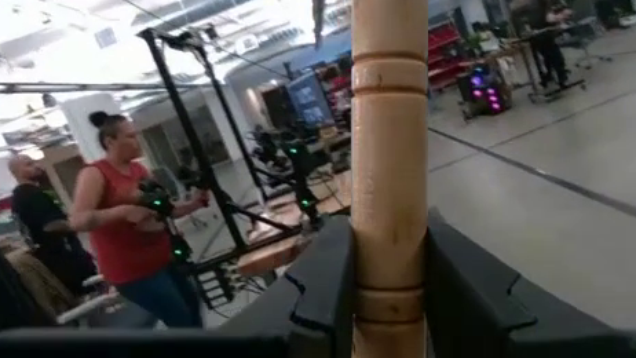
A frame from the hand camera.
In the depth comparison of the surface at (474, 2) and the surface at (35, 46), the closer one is the surface at (35, 46).
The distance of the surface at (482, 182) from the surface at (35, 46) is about 14.5 feet.
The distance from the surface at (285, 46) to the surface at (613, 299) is 14.0 feet.
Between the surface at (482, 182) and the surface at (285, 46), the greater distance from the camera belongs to the surface at (285, 46).
